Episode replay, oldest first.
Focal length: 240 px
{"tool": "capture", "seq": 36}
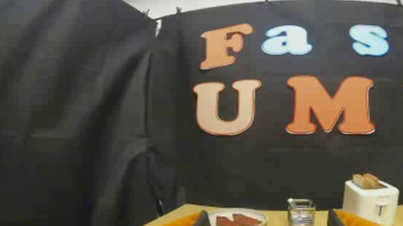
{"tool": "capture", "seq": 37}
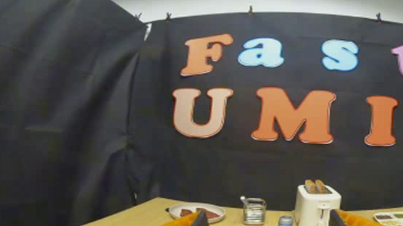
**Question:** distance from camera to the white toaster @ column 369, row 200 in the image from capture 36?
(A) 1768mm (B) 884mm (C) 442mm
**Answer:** (C) 442mm

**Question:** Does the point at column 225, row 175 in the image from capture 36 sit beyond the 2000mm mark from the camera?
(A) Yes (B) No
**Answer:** (B) No

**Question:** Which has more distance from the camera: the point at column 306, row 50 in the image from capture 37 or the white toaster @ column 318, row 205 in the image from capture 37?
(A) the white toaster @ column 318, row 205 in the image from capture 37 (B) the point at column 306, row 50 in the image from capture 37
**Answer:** (B) the point at column 306, row 50 in the image from capture 37

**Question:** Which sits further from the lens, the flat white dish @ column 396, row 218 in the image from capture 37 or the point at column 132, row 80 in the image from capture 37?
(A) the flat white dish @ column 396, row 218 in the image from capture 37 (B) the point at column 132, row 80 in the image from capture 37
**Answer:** (B) the point at column 132, row 80 in the image from capture 37

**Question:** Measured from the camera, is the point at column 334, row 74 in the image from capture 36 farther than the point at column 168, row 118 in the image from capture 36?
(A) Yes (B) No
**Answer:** (B) No

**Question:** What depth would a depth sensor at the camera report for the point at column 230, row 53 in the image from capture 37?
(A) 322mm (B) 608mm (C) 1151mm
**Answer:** (C) 1151mm

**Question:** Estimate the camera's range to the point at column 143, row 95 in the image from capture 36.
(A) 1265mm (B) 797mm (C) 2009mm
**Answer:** (A) 1265mm

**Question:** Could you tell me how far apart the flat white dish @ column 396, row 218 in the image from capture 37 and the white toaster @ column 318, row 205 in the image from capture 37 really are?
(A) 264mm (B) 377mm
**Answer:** (B) 377mm

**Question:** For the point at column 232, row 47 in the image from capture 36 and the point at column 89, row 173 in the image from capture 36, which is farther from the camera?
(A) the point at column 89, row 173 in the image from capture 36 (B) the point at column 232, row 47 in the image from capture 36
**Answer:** (B) the point at column 232, row 47 in the image from capture 36

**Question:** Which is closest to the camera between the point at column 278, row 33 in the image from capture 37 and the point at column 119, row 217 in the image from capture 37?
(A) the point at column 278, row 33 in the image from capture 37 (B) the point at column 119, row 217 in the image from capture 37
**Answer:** (B) the point at column 119, row 217 in the image from capture 37

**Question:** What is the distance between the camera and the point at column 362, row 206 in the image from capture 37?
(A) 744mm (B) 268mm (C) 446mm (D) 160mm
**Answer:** (A) 744mm

